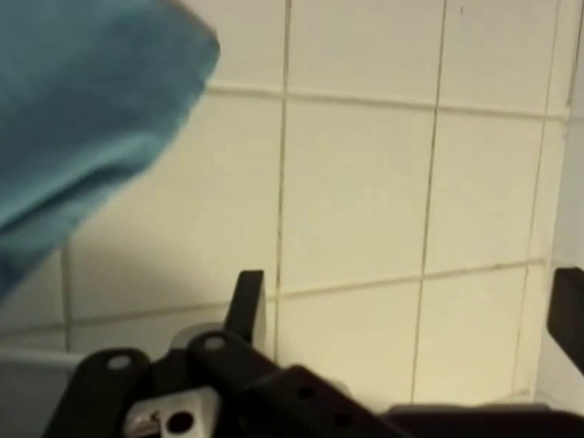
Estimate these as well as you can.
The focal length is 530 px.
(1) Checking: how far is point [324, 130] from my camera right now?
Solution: It's roughly 12.2 in from the lens.
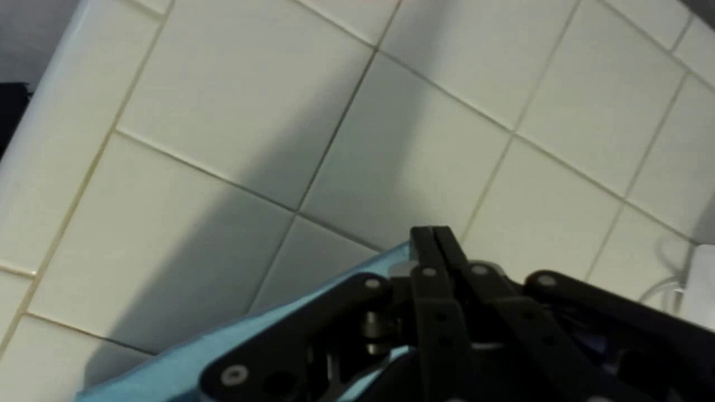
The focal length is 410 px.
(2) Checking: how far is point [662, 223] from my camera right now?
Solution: It's roughly 13.0 in from the lens.
